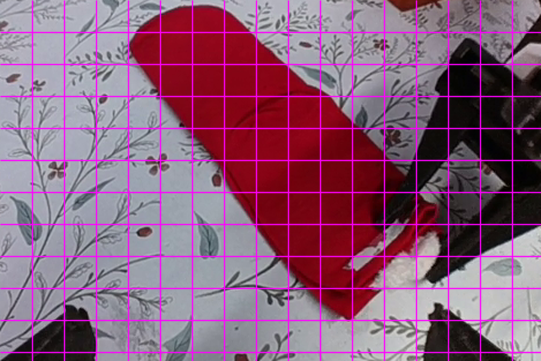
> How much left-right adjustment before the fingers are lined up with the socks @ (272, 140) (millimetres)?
right by 9
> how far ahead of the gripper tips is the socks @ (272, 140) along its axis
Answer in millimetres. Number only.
142
